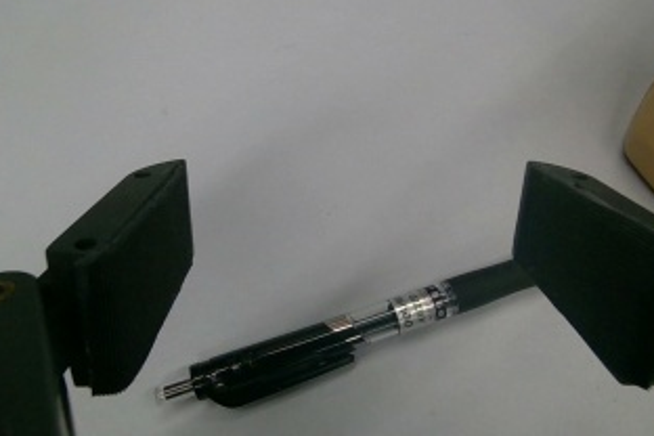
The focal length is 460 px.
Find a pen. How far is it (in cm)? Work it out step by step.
Position in the image: (248, 374)
Endpoints: (337, 318), (352, 361)
Apparent size = √((352 - 337)² + (361 - 318)²) = 46 px
Physical size ≈ 1.4 cm
Depth = focal length × physical size / apparent size = 460 × 1.4 / 46 = 14.0 cm
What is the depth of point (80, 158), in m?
0.173
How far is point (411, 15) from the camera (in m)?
0.213
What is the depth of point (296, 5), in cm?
21.2
